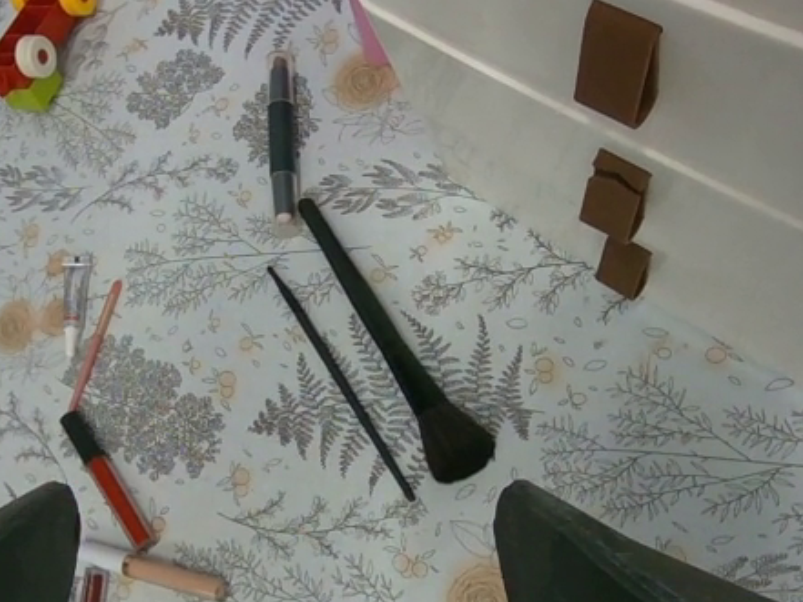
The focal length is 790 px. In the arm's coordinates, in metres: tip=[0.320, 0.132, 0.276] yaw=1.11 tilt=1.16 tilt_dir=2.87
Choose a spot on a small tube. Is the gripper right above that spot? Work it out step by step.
Small tube: pixel (279, 62)
Spot straight below the gripper: (509, 555)
Offset right in the image: about -0.119 m
Offset up in the image: about 0.306 m
Image right, in the arm's axes = (cos(yaw), sin(yaw)) = (cos(1.11), sin(1.11)) = (0.445, 0.896)
Image up, in the arm's axes = (-sin(yaw), cos(yaw)) = (-0.896, 0.445)
Move = offset right * image right + offset up * image up = -0.119 * (0.445, 0.896) + 0.306 * (-0.896, 0.445) = (-0.327, 0.030) m
Target = tip + move = (0.320, 0.132) + (-0.327, 0.030) = (-0.007, 0.162) m
Length of the move = sqrt((-0.327)^2 + 0.030^2) = 0.328 m
Lined up (within 0.02 m)? 0.328 >= 0.02, so no
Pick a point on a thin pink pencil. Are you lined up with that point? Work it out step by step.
Thin pink pencil: pixel (91, 353)
Spot straight below the gripper: (509, 555)
Offset right in the image: about -0.257 m
Offset up in the image: about 0.135 m
Image right, in the arm's axes = (cos(yaw), sin(yaw)) = (cos(1.11), sin(1.11)) = (0.445, 0.896)
Image up, in the arm's axes = (-sin(yaw), cos(yaw)) = (-0.896, 0.445)
Move = offset right * image right + offset up * image up = -0.257 * (0.445, 0.896) + 0.135 * (-0.896, 0.445) = (-0.235, -0.170) m
Target = tip + move = (0.320, 0.132) + (-0.235, -0.170) = (0.085, -0.038) m
Length of the move = sqrt((-0.235)^2 + (-0.170)^2) = 0.290 m
Lined up (within 0.02 m)? 0.290 >= 0.02, so no
